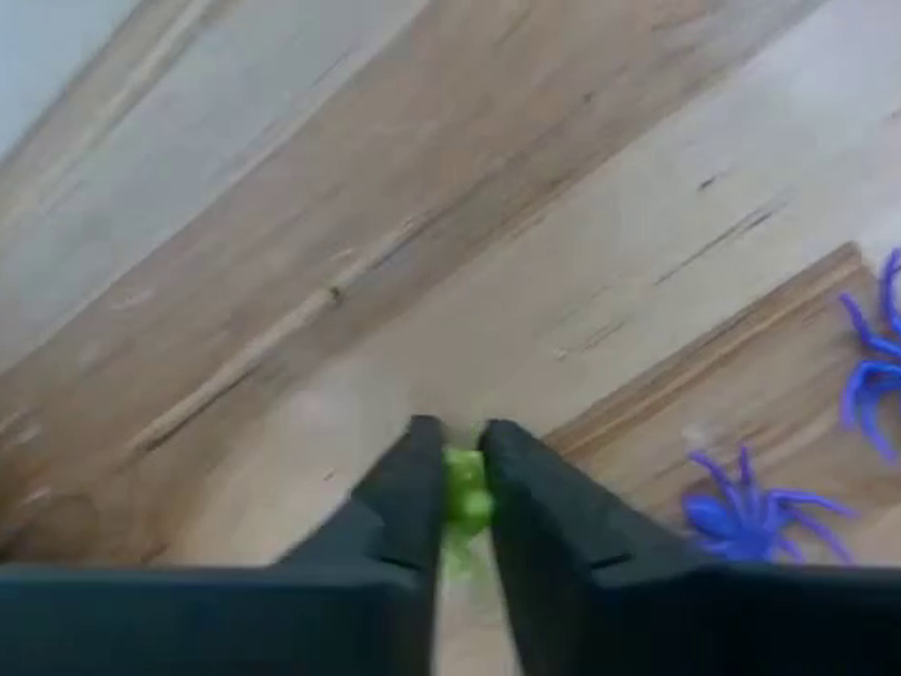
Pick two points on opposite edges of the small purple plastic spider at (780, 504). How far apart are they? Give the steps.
Physical size: about 2.4 cm
Edges: (684, 503), (841, 505)
Size in pixels = sqrt((841 - 684)^2 + (505 - 503)^2) = 157 px
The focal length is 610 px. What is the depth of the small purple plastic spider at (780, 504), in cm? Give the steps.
Depth = focal length * physical size / size in pixels = 610 * 2.4 / 157 = 9.3 cm
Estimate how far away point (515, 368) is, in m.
0.099
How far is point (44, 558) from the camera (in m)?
0.127
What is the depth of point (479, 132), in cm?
9.1
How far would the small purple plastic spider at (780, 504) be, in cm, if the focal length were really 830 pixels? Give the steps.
Depth = focal length * physical size / size in pixels = 830 * 2.4 / 157 = 12.7 cm
